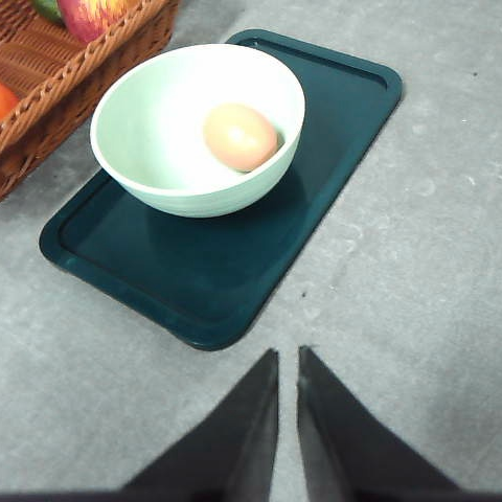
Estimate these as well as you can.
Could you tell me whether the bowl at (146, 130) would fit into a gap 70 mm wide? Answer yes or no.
No.

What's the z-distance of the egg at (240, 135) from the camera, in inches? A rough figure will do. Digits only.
12

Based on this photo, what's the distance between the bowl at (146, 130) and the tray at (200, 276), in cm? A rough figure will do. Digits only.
11

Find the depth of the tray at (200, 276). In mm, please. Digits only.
303

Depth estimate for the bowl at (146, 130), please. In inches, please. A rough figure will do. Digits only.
13

